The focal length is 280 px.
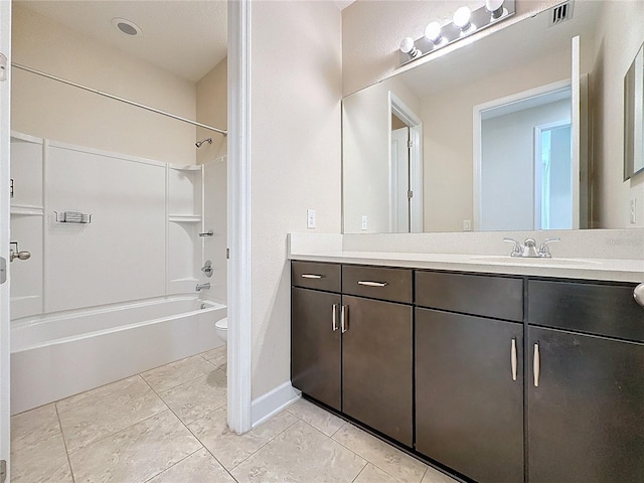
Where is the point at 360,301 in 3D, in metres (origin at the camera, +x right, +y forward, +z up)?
(0.19, 1.33, -0.29)

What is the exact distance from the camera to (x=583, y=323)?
0.81 metres

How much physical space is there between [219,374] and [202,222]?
63.6 inches

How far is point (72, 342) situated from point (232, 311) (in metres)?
1.16

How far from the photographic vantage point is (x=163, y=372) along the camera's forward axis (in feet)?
6.57

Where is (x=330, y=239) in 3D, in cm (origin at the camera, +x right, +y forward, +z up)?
(6, 190, 1)

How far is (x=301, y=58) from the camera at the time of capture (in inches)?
67.7

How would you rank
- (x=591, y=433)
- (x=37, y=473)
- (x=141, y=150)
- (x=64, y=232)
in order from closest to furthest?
1. (x=591, y=433)
2. (x=37, y=473)
3. (x=64, y=232)
4. (x=141, y=150)

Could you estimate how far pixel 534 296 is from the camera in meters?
0.88

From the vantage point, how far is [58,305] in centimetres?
221

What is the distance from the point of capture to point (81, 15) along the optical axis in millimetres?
2232

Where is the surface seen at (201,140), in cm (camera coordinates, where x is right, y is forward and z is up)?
(-133, 308, 112)

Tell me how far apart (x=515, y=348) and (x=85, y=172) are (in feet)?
10.4

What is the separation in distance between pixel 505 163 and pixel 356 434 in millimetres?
1585

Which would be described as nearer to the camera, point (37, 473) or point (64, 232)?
point (37, 473)

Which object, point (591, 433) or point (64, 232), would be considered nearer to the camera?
point (591, 433)

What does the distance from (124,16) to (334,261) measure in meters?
2.68

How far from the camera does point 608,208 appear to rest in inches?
46.4

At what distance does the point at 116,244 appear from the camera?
8.34ft

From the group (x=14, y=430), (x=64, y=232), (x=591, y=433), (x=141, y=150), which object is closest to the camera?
(x=591, y=433)

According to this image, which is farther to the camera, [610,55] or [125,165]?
[125,165]

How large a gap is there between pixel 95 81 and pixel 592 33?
11.6 ft

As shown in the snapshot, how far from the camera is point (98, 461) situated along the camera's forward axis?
3.91ft
